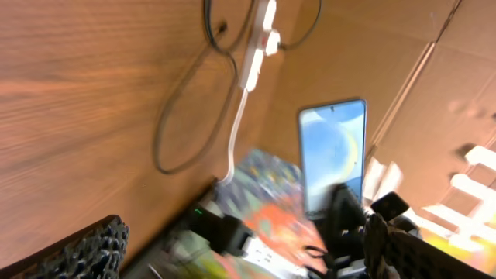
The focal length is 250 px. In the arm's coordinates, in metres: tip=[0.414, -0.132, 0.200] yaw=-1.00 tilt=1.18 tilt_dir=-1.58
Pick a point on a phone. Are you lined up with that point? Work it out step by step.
Phone: pixel (331, 123)
Where the gripper would land if lowered straight down: left of the picture
Offset right in the picture: about 0.167 m
Offset up in the picture: about -0.121 m
Picture right, in the arm's axes = (cos(yaw), sin(yaw)) = (cos(-1.00), sin(-1.00)) = (0.540, -0.841)
Picture up, in the arm's axes = (-sin(yaw), cos(yaw)) = (0.841, 0.540)
Move = offset right * picture right + offset up * picture up = 0.167 * (0.540, -0.841) + (-0.121) * (0.841, 0.540) = (-0.012, -0.206) m
Goal = tip + move = (0.414, -0.132) + (-0.012, -0.206) = (0.402, -0.338) m
Distance to move = sqrt((-0.012)^2 + (-0.206)^2) = 0.206 m
Lined up (within 0.02 m)? 0.206 >= 0.02, so no
